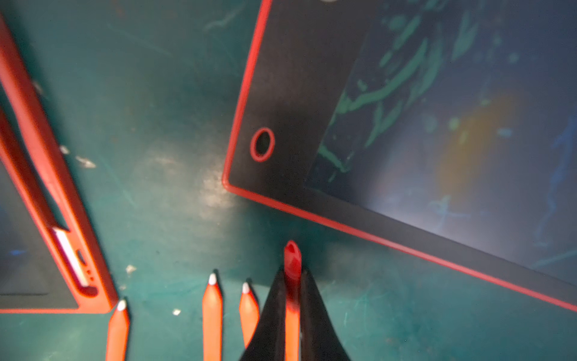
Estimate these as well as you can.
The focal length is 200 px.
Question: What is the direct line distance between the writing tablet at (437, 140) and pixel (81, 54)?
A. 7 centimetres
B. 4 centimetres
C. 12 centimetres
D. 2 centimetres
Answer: C

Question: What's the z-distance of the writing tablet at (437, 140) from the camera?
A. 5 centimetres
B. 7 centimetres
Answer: B

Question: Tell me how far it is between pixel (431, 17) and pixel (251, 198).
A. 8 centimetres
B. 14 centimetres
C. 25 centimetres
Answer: A

